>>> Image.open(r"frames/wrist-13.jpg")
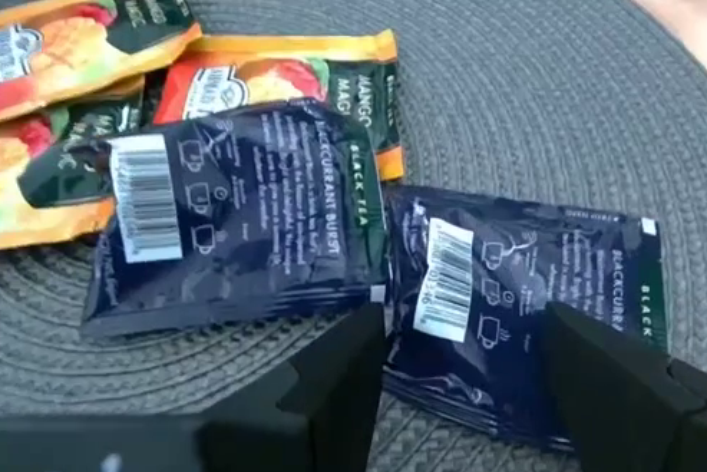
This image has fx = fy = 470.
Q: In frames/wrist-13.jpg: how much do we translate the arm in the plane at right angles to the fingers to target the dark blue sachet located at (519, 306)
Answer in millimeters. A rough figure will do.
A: Right 12 mm; up 5 mm
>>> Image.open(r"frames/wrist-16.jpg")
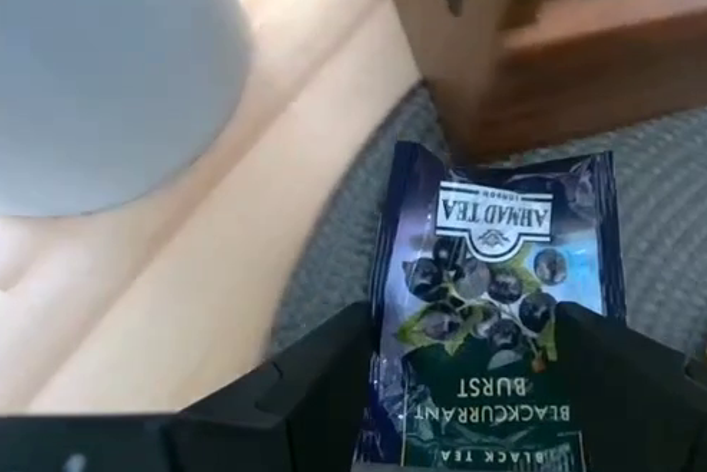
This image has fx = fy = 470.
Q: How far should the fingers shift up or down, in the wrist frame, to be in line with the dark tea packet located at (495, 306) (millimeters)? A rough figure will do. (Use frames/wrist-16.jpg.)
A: Up 5 mm
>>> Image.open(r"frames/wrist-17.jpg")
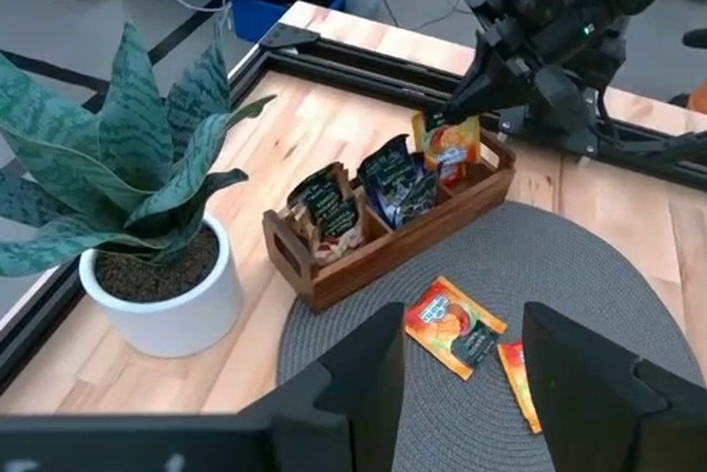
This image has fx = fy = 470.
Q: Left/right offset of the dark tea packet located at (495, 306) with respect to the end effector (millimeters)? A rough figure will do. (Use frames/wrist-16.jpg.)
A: Right 7 mm
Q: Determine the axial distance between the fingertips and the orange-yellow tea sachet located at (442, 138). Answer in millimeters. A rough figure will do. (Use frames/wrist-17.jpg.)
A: 358 mm
